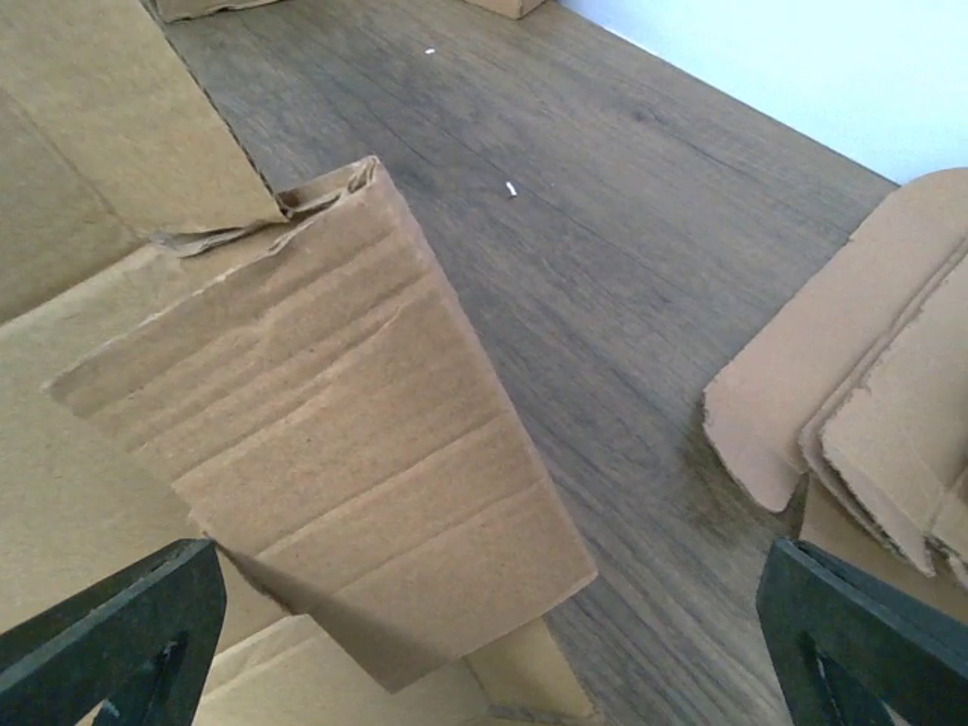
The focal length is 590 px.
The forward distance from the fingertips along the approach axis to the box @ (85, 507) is 22 millimeters.
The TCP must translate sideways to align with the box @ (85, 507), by 82 millimeters to the left.
